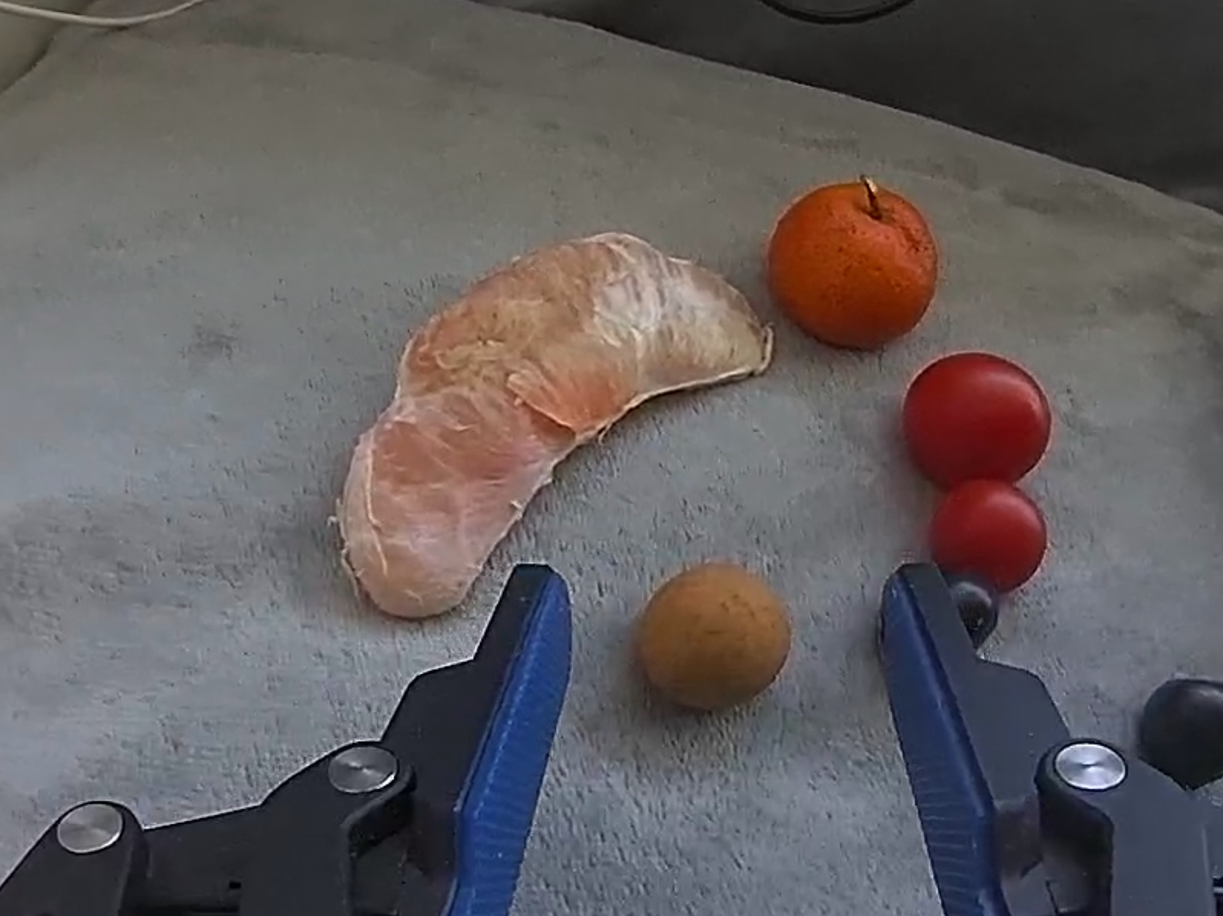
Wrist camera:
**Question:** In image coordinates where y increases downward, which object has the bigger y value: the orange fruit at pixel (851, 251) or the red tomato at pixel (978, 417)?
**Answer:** the red tomato

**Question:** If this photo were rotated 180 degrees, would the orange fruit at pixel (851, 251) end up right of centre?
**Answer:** no

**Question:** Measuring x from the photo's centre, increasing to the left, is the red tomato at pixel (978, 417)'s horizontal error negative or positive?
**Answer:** negative

